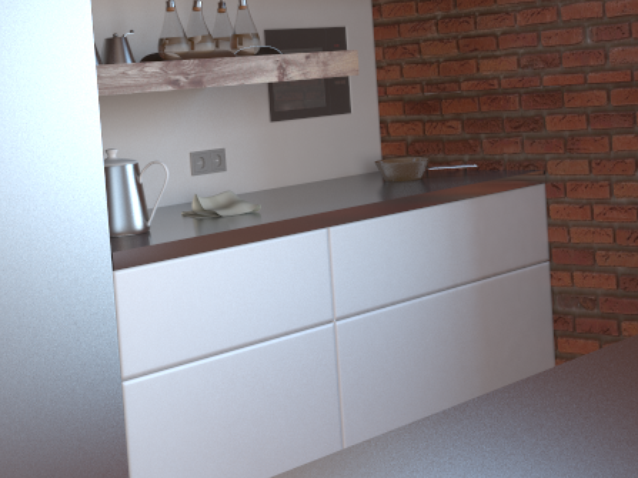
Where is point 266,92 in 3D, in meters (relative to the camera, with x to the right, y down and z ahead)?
(-0.19, -0.53, 4.47)

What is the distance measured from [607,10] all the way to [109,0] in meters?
1.66

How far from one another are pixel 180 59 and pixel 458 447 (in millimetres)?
2535

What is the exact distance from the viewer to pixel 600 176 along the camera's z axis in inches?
173

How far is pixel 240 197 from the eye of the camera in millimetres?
4251

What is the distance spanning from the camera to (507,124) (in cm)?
459

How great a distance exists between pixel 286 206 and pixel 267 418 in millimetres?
708

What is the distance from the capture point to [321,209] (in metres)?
3.73

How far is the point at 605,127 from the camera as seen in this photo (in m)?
4.35

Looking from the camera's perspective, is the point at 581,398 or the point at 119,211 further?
the point at 119,211

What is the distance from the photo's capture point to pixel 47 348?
114 inches

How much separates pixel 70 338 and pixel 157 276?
0.31 meters

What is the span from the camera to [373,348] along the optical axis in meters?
3.83

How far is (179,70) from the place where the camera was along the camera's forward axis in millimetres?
3268

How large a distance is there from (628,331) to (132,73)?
2.10 metres

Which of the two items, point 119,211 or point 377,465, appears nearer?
point 377,465

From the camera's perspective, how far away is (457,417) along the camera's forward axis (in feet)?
4.34

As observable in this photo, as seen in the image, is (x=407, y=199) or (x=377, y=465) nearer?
(x=377, y=465)

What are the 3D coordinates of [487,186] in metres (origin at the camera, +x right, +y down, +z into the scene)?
(0.55, -0.18, 4.25)

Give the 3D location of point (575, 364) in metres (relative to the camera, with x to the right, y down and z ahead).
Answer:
(0.30, 0.15, 1.52)

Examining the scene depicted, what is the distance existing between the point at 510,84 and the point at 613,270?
74 centimetres

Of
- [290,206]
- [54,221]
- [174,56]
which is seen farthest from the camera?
[290,206]

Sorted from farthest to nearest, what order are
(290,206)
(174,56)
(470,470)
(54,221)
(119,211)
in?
(290,206) → (174,56) → (119,211) → (54,221) → (470,470)
